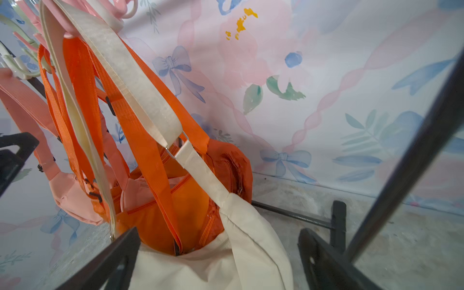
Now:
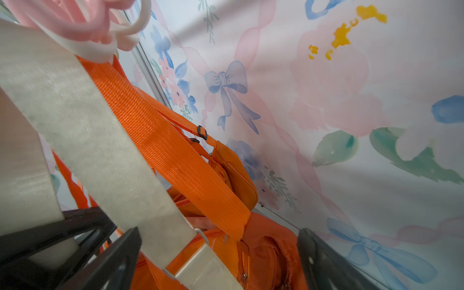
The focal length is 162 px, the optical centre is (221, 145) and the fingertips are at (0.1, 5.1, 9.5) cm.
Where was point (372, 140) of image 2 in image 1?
[268, 85]
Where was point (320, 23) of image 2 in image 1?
[228, 17]
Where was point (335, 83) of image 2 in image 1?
[243, 54]
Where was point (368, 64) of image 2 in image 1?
[255, 40]
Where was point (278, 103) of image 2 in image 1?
[215, 74]
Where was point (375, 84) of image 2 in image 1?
[261, 52]
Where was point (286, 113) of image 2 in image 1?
[221, 80]
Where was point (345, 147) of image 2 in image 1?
[257, 94]
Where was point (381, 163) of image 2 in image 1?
[274, 99]
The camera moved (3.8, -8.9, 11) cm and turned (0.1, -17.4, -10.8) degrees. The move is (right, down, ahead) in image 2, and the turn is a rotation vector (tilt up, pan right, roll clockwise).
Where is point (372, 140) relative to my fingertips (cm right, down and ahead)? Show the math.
In image 1: (268, 85)
Lens distortion: small, but non-square pixels can throw off triangulation
Estimated depth ≈ 21.3 cm
Right of the camera = (x - centre x) × depth / focal length = (372 - 221) × 21.3 / 162 = 19.9 cm
Down from the camera = (y - centre y) × depth / focal length = (140 - 145) × 21.3 / 162 = -0.7 cm
Offset = (right, down, depth) - fingertips = (19.9, -0.7, 21.3) - (0.1, 5.1, 9.5) = (19.8, -5.8, 11.8) cm
Is that point where the fingertips would close? no
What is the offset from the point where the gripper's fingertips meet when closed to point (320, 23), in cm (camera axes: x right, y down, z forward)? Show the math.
In image 1: (228, 17)
Lens distortion: small, but non-square pixels can throw off triangulation
Estimated depth ≈ 19.4 cm
Right of the camera ≈ 11.8 cm
Down from the camera ≈ -13.6 cm
Offset = (right, down, depth) - fingertips = (11.8, -13.6, 19.4) - (0.1, 5.1, 9.5) = (11.7, -18.7, 9.9) cm
Is that point where the fingertips would close? no
